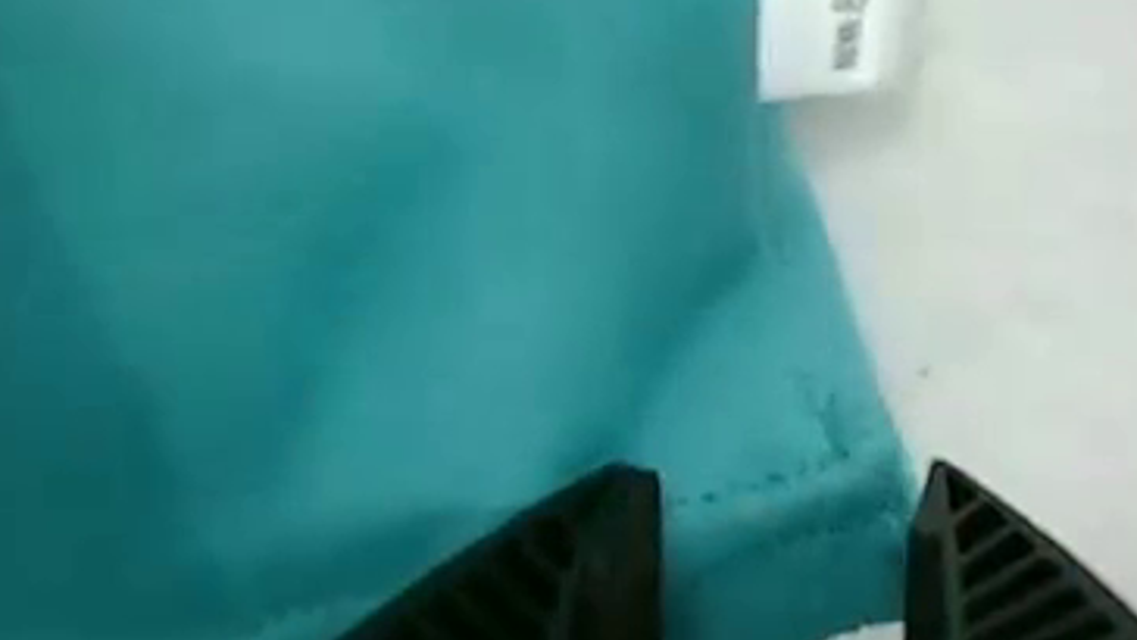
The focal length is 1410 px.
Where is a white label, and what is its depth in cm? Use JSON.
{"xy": [838, 20], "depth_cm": 12.5}
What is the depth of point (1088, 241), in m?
0.13
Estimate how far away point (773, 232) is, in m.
0.13
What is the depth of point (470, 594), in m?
0.11
